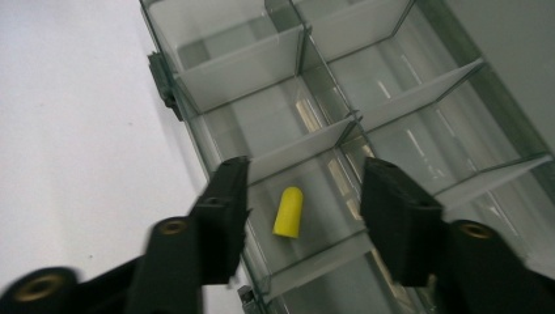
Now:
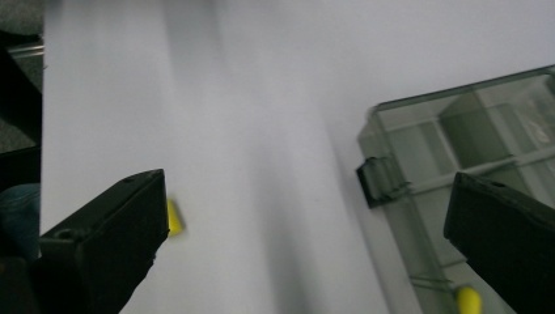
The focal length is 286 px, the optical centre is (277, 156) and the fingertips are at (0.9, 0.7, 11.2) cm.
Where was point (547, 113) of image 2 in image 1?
out of view
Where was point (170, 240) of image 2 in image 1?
out of view
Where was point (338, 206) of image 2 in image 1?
[152, 125]
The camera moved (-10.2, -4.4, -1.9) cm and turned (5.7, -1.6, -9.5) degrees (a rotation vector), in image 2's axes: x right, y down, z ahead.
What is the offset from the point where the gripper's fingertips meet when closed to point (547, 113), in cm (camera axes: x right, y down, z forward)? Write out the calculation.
Same point in image 1: out of view, so can't triangulate
Depth by eye ≈ 19.8 cm
Right of the camera ≈ 18.9 cm
Down from the camera ≈ -3.1 cm
Offset = (right, down, depth) - fingertips = (18.9, -3.1, 19.8) - (0.9, 0.7, 11.2) = (18.0, -3.8, 8.6) cm
If I closed now, would that point be between the fingertips? no
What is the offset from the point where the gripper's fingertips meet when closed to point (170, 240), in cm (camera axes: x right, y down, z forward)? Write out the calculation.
Same point in image 1: out of view, so can't triangulate
Depth by eye ≈ 17.5 cm
Right of the camera = (x - centre x) × depth / focal length = (170 - 277) × 17.5 / 286 = -6.5 cm
Down from the camera = (y - centre y) × depth / focal length = (240 - 156) × 17.5 / 286 = 5.1 cm
Offset = (right, down, depth) - fingertips = (-6.5, 5.1, 17.5) - (0.9, 0.7, 11.2) = (-7.4, 4.4, 6.3) cm
If I closed now, would that point be between the fingertips? no
